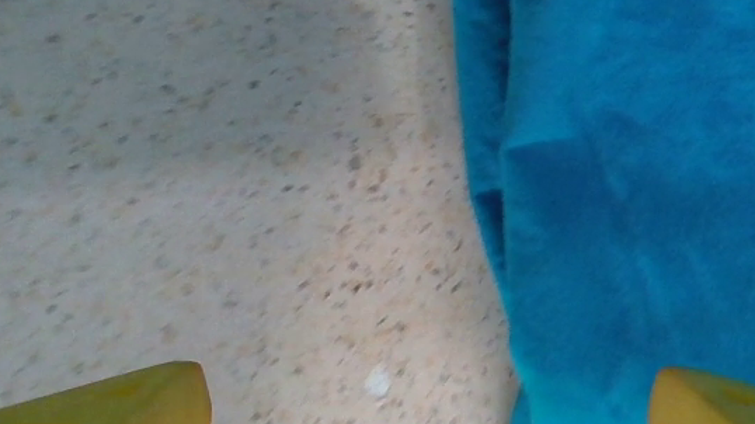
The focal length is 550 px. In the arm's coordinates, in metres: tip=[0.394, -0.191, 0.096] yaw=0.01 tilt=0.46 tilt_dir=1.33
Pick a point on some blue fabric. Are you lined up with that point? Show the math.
Blue fabric: at (661, 13)
Spot straight below the gripper: (397, 295)
Gap right in the picture ≈ 0.071 m
Gap up in the picture ≈ 0.082 m
Picture right, in the arm's axes = (cos(yaw), sin(yaw)) = (cos(0.01), sin(0.01)) = (1.000, 0.010)
Picture up, in the arm's axes = (-sin(yaw), cos(yaw)) = (-0.010, 1.000)
Move = gap right * picture right + gap up * picture up = 0.071 * (1.000, 0.010) + 0.082 * (-0.010, 1.000) = (0.070, 0.083) m
New position = tip + move = (0.394, -0.191) + (0.070, 0.083) = (0.464, -0.108) m
Length of the move = sqrt(0.070^2 + 0.083^2) = 0.109 m
Lined up (within 0.02 m)? 0.109 >= 0.02, so no
